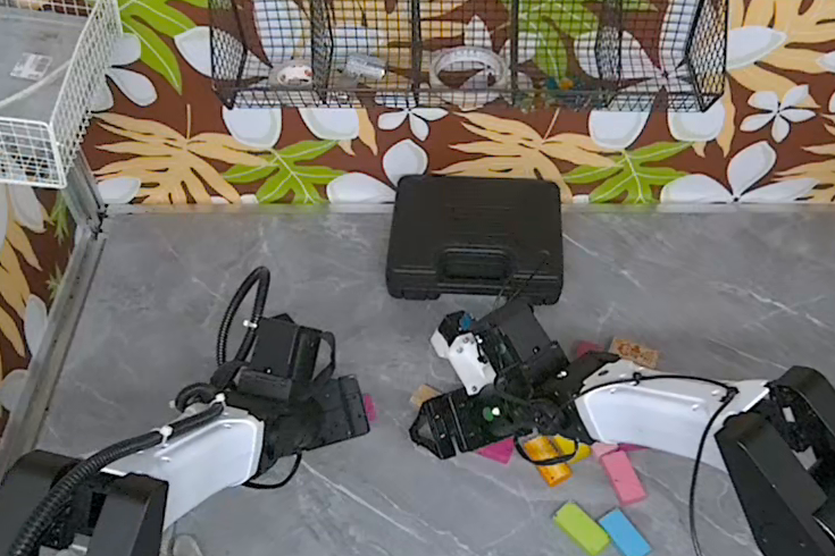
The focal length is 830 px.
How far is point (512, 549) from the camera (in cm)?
90.9
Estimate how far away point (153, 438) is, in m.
0.56
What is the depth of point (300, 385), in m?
0.79
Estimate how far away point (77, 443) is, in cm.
99.2
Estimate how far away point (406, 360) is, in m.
1.07
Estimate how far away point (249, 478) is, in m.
0.67
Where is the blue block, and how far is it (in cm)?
(634, 545), 90.6 cm
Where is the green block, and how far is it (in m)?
(577, 525), 0.917 m
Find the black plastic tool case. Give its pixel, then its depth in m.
(494, 237), 1.144 m
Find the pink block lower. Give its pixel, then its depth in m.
(628, 488), 0.942 m
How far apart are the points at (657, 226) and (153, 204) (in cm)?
75.5
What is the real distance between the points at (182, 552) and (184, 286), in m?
0.39
